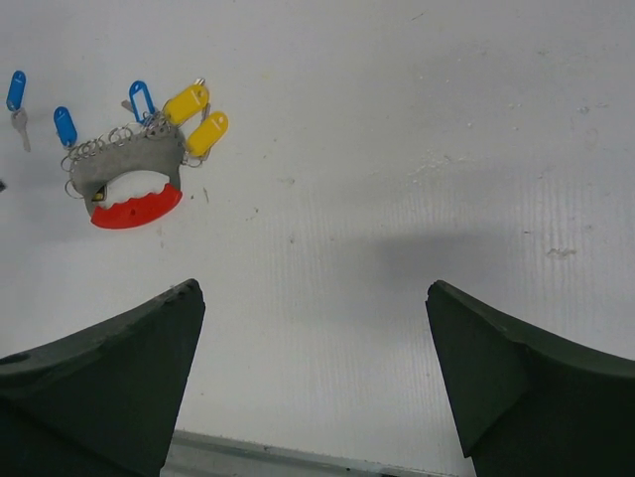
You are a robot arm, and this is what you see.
(1) Can you tell me whether the spot at pixel (151, 69) or the spot at pixel (427, 49) is closer to the camera? Reply in plain English.
Solution: The spot at pixel (427, 49) is in front.
(2) Compute the norm of the vector from the spot at pixel (266, 414) to the spot at pixel (151, 69). Reply in plain English.
Solution: approx 34.9 cm
(3) Can you tell if the spot at pixel (610, 380) is closer to the camera than the spot at pixel (266, 414)? Return a boolean.
Solution: True
(4) Which of the spot at pixel (200, 110) and the spot at pixel (521, 194) is at the front, depth-wise? Reply in plain English.
Solution: The spot at pixel (521, 194).
(5) Where along the depth axis is the spot at pixel (380, 68), counting from the camera? Reply in plain English.
Solution: Around 29.3 cm.
(6) What distance is there between the spot at pixel (427, 49) and the spot at pixel (610, 380)? Reply in plain English.
Solution: Somewhere around 27.6 cm.
